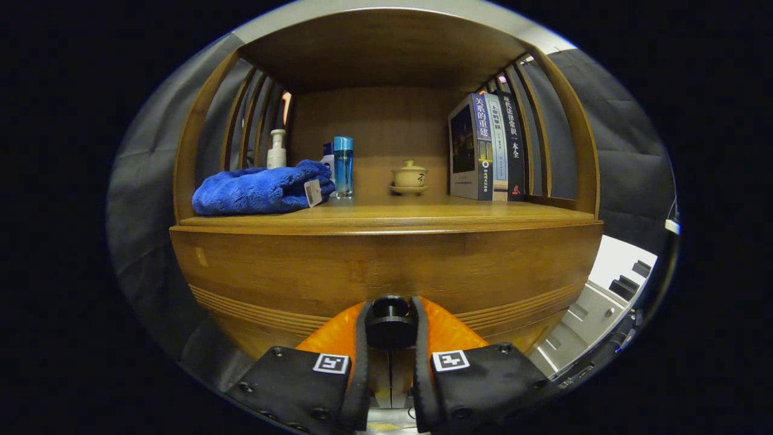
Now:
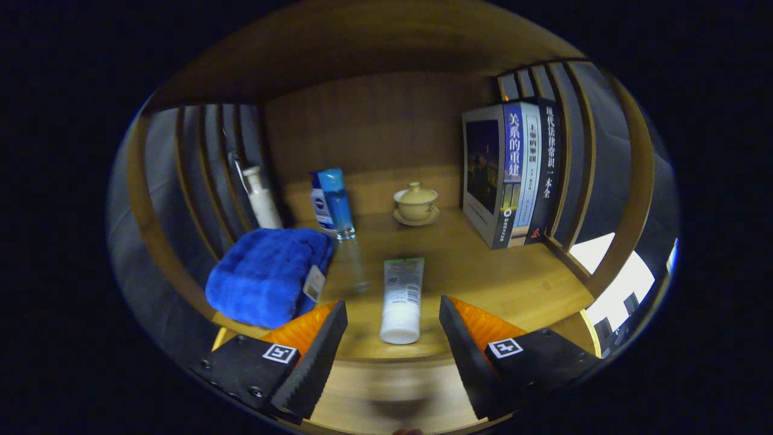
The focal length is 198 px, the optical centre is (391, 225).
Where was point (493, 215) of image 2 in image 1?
[474, 171]
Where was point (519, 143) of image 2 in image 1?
[484, 115]
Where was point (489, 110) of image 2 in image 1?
[463, 102]
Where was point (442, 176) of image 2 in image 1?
[432, 165]
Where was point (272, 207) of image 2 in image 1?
[283, 162]
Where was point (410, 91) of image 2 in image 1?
[410, 100]
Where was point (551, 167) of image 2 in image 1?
[514, 134]
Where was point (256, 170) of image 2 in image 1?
[282, 132]
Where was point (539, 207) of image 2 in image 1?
[512, 165]
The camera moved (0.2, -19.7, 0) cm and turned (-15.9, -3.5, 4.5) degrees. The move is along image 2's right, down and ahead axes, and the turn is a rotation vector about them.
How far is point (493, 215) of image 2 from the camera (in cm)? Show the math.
Same point in image 1: (474, 171)
Lens distortion: too large to triangulate
Depth ≈ 28.0 cm
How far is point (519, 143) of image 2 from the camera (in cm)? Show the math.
Same point in image 1: (484, 115)
Lens distortion: too large to triangulate
Depth ≈ 20.0 cm
